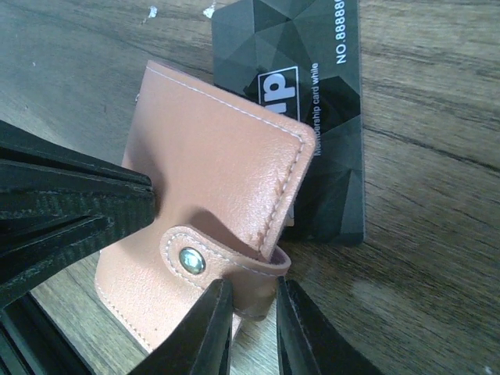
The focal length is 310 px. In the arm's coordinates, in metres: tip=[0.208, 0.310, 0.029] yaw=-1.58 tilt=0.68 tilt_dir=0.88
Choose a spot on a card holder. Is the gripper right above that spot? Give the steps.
Card holder: at (224, 160)
Spot straight below the gripper: (253, 297)
Gap right in the picture ≈ -0.007 m
Gap up in the picture ≈ 0.043 m
Picture right, in the arm's axes = (cos(yaw), sin(yaw)) = (cos(-1.58), sin(-1.58)) = (-0.009, -1.000)
Picture up, in the arm's axes = (-sin(yaw), cos(yaw)) = (1.000, -0.009)
Move = gap right × picture right + gap up × picture up = -0.007 × (-0.009, -1.000) + 0.043 × (1.000, -0.009) = (0.043, 0.007) m
Goal = tip + move = (0.208, 0.310) + (0.043, 0.007) = (0.251, 0.317) m
Distance to move = √(0.043² + 0.007²) = 0.044 m
Lined up (within 0.02 m)? 0.044 ≥ 0.02, so no
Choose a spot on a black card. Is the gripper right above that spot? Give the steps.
Black card: at (287, 54)
Spot straight below the gripper: (253, 297)
Gap right in the picture ≈ 0.005 m
Gap up in the picture ≈ 0.079 m
Picture right, in the arm's axes = (cos(yaw), sin(yaw)) = (cos(-1.58), sin(-1.58)) = (-0.009, -1.000)
Picture up, in the arm's axes = (-sin(yaw), cos(yaw)) = (1.000, -0.009)
Move = gap right × picture right + gap up × picture up = 0.005 × (-0.009, -1.000) + 0.079 × (1.000, -0.009) = (0.079, -0.006) m
Goal = tip + move = (0.208, 0.310) + (0.079, -0.006) = (0.287, 0.304) m
Distance to move = √(0.079² + (-0.006)²) = 0.079 m
Lined up (within 0.02 m)? 0.079 ≥ 0.02, so no
